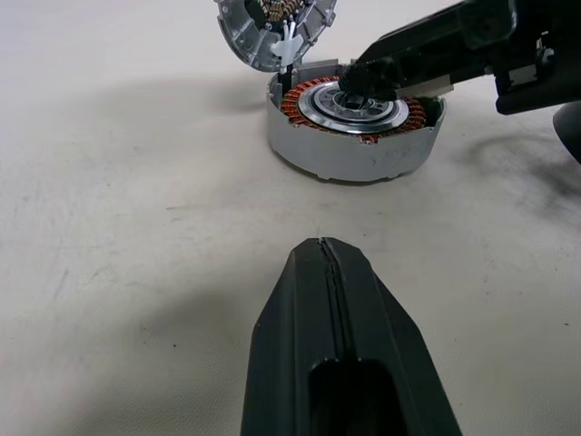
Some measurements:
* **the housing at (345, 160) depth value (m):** 0.166
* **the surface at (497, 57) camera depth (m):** 0.134
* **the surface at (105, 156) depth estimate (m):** 0.193
